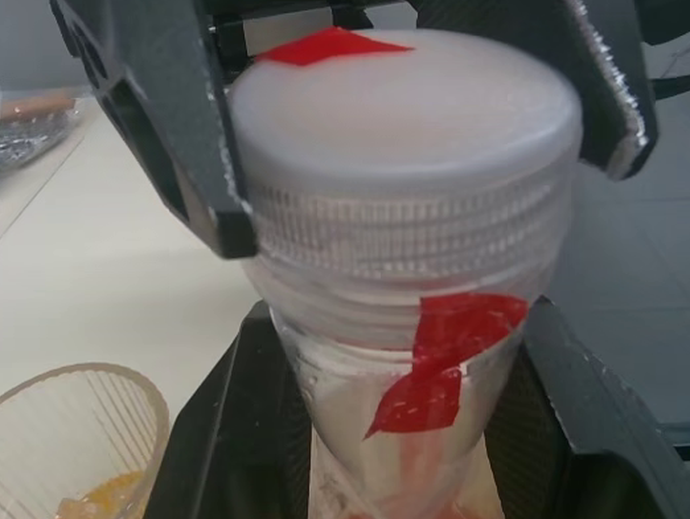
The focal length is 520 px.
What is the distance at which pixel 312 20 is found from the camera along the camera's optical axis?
107mm

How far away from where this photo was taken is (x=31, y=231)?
16.31 inches

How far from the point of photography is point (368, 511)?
74 mm

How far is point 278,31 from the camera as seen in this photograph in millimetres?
108

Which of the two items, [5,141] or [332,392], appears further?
[5,141]

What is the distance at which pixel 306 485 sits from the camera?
64 millimetres

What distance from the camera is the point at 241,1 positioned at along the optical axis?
0.328 ft

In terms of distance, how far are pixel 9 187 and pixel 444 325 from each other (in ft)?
1.76

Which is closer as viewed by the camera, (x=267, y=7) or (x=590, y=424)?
(x=590, y=424)

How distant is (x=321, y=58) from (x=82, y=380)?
0.519 feet

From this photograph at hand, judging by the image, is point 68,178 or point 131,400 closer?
point 131,400

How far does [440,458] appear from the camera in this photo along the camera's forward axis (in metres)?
0.07

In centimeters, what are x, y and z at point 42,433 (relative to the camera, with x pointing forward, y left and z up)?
(17.3, 10.1, -5.8)

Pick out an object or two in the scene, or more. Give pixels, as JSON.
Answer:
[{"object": "small ribbed clear glass", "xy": [42, 466]}]

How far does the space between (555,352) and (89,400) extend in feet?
0.54

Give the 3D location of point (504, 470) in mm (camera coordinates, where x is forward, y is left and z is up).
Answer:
(68, -21, -27)

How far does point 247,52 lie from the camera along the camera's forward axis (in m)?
0.11
